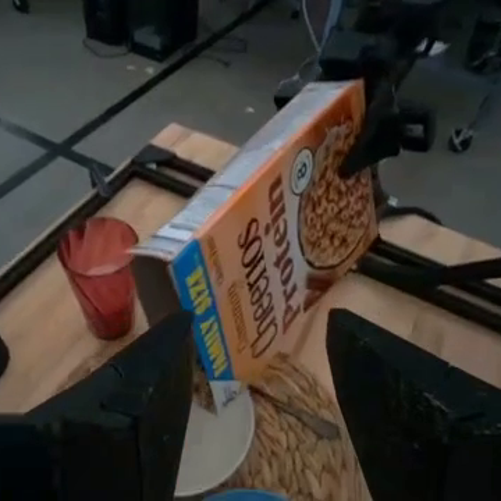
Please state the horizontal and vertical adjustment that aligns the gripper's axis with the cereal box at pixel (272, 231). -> Right by 1.1 inches; down by 2.2 inches
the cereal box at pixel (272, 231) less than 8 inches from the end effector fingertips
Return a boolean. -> False
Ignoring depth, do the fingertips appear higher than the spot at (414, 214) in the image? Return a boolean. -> False
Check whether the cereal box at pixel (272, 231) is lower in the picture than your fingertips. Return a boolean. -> False
